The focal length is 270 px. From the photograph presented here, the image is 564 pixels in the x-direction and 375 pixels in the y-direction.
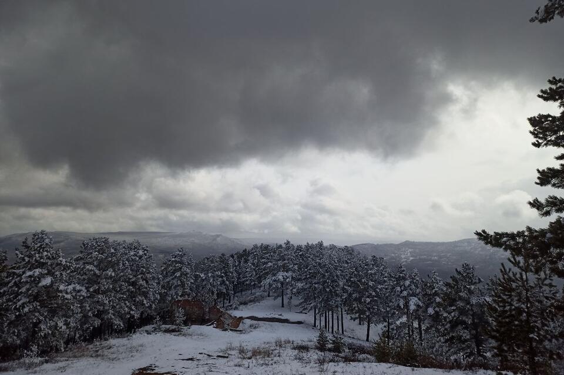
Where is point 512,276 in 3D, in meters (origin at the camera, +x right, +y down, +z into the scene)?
(12.35, 4.75, 14.33)

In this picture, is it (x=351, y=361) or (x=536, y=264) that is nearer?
(x=536, y=264)

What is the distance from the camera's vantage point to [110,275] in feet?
111

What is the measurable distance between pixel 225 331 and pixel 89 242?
22.8 meters

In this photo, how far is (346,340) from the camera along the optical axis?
4141 centimetres

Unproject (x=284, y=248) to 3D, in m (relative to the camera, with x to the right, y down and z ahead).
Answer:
(0.65, 14.93, 65.38)

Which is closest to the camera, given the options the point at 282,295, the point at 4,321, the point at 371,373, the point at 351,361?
the point at 371,373

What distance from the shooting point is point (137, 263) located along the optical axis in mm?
40688

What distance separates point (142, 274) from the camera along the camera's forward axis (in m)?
40.3

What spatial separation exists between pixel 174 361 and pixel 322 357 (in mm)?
10846

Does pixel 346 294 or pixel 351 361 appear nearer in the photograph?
pixel 351 361

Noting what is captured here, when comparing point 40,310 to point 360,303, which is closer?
point 40,310

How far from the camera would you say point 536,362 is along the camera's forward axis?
11414mm

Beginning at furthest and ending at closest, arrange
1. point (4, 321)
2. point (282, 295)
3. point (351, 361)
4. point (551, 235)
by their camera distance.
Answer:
1. point (282, 295)
2. point (4, 321)
3. point (351, 361)
4. point (551, 235)

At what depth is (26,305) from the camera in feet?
73.7

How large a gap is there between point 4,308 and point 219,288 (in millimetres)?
48923

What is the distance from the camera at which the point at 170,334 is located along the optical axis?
109ft

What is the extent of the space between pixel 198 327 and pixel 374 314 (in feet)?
91.7

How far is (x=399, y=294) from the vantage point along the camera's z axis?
4144 centimetres

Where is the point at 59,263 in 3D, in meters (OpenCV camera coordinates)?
(-21.48, 7.30, 25.77)

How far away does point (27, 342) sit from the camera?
79.2 feet

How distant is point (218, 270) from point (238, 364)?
54.0 metres

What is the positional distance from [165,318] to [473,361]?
48.8 metres
